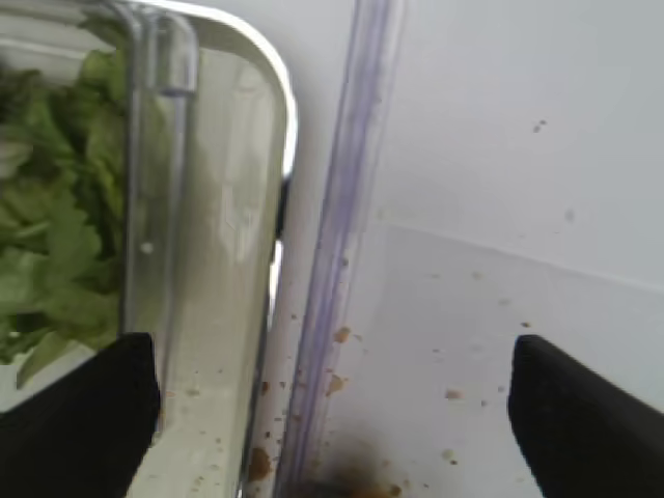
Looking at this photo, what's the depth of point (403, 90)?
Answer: Approx. 17.8 cm.
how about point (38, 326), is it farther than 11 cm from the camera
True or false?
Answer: True.
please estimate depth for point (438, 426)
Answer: Approx. 21.4 cm.
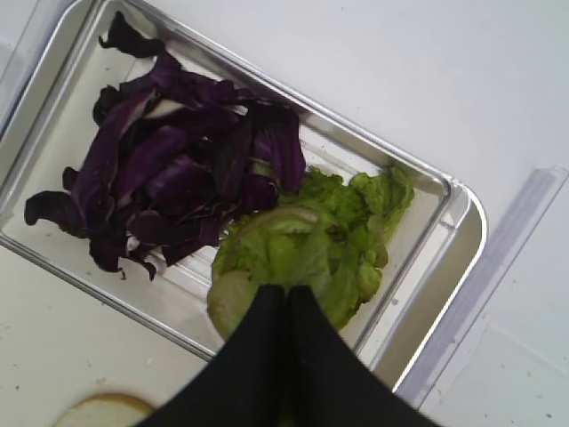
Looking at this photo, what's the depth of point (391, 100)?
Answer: Approx. 25.0 cm.
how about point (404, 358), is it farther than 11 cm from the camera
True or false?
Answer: True.
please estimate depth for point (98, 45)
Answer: Approx. 25.4 cm.
